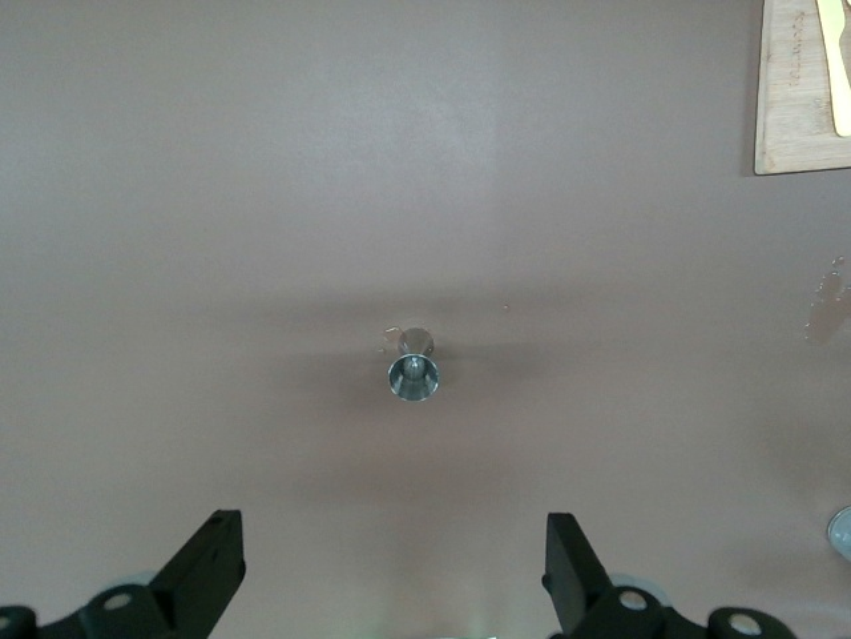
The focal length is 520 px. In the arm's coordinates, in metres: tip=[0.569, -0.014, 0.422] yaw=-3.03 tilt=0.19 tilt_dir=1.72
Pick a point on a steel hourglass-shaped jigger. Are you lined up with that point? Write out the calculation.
Steel hourglass-shaped jigger: pixel (415, 376)
Where the gripper would land: (417, 278)
Offset right in the picture ≈ -0.003 m
Offset up in the picture ≈ -0.082 m
Picture right, in the arm's axes = (cos(yaw), sin(yaw)) = (cos(-3.03), sin(-3.03)) = (-0.994, -0.111)
Picture up, in the arm's axes = (-sin(yaw), cos(yaw)) = (0.111, -0.994)
Move = offset right * picture right + offset up * picture up = -0.003 * (-0.994, -0.111) + (-0.082) * (0.111, -0.994) = (-0.006, 0.082) m
New position = tip + move = (0.569, -0.014) + (-0.006, 0.082) = (0.563, 0.068) m
Distance to move = sqrt((-0.006)^2 + 0.082^2) = 0.082 m
Lined up (within 0.02 m)? 0.082 >= 0.02, so no
